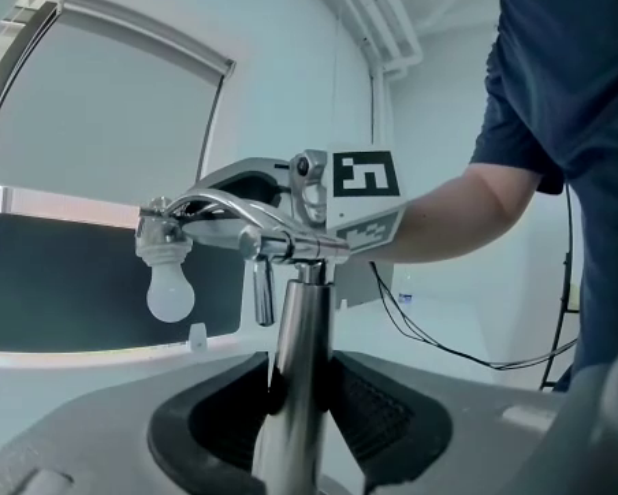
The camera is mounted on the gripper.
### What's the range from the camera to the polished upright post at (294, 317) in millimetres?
91

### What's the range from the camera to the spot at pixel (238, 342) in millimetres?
491

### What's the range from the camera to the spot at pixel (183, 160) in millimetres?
623

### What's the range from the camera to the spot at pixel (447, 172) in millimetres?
1312

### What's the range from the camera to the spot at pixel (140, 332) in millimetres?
324

